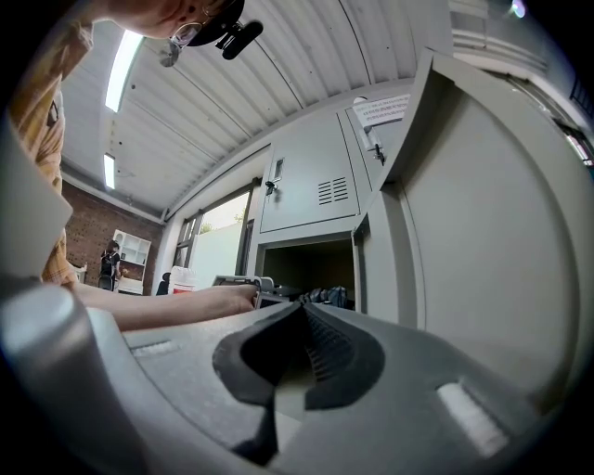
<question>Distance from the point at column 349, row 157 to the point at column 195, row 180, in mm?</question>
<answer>The estimated distance from the point at column 349, row 157 to the point at column 195, row 180 is 3003 millimetres.</answer>
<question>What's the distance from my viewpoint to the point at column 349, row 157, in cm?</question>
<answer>From where the picture was taken, the point at column 349, row 157 is about 31.5 centimetres away.</answer>
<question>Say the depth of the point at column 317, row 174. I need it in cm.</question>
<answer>Looking through the camera, the point at column 317, row 174 is about 34.5 centimetres away.</answer>
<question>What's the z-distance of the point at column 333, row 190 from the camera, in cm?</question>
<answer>The point at column 333, row 190 lies at roughly 30.6 centimetres from the camera.</answer>
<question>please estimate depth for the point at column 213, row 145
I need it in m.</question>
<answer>The camera sees the point at column 213, row 145 at a depth of 1.615 metres.</answer>
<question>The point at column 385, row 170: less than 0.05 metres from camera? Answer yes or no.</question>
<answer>no</answer>
